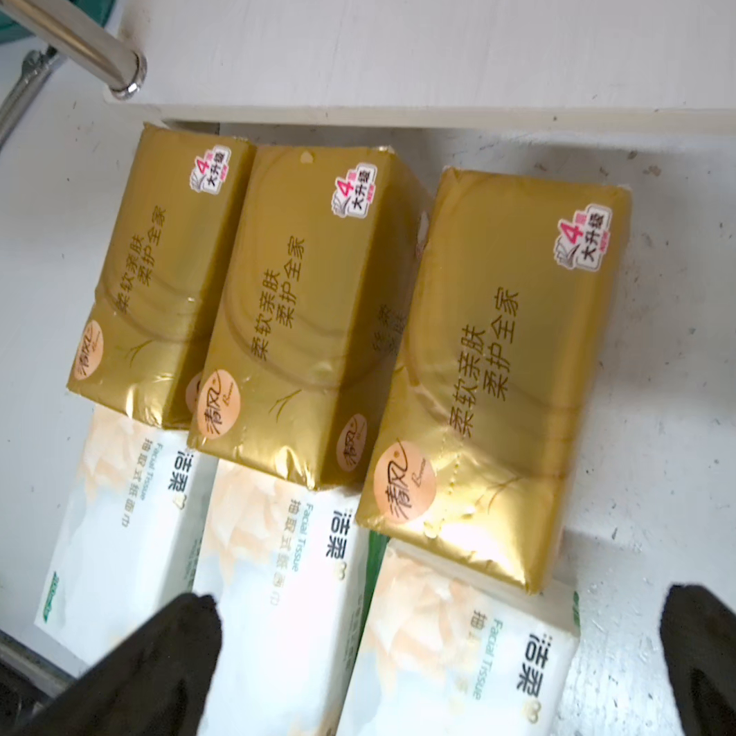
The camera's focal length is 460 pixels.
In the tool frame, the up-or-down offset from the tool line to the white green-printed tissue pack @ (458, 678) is 113 mm down.
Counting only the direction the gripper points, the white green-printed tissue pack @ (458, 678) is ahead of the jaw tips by 56 mm.
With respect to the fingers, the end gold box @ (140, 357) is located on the left.
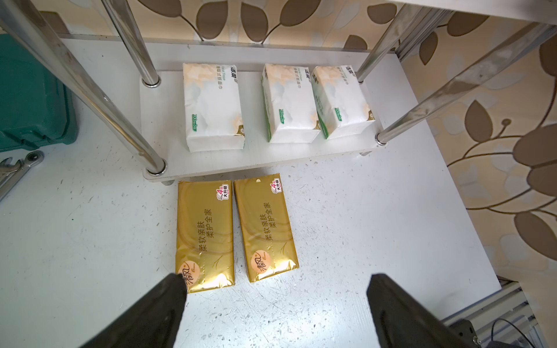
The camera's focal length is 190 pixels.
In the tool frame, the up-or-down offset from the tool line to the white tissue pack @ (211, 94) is 53 mm up.
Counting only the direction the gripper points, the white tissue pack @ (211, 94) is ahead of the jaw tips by 268 mm.
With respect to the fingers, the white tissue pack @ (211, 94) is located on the left.
